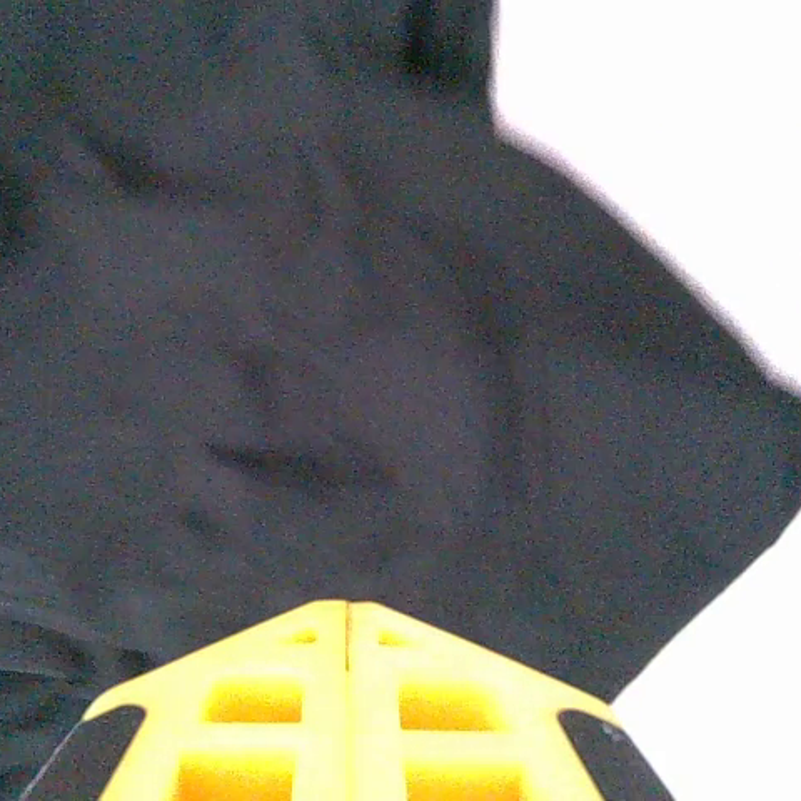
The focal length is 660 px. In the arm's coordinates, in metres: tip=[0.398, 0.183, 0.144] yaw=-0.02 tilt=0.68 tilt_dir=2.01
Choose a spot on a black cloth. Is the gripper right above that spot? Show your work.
Black cloth: at (209, 332)
Going straight down, the gripper lands at: (476, 556)
Error right in the picture ≈ -0.095 m
Error up in the picture ≈ 0.077 m
Picture right, in the arm's axes = (cos(yaw), sin(yaw)) = (cos(-0.02), sin(-0.02)) = (1.000, -0.020)
Picture up, in the arm's axes = (-sin(yaw), cos(yaw)) = (0.020, 1.000)
Move = error right × picture right + error up × picture up = -0.095 × (1.000, -0.020) + 0.077 × (0.020, 1.000) = (-0.093, 0.079) m
Target = tip + move = (0.398, 0.183) + (-0.093, 0.079) = (0.305, 0.262) m
Distance to move = √((-0.093)² + 0.079²) = 0.122 m
Lined up (within 0.02 m)? 0.122 ≥ 0.02, so no
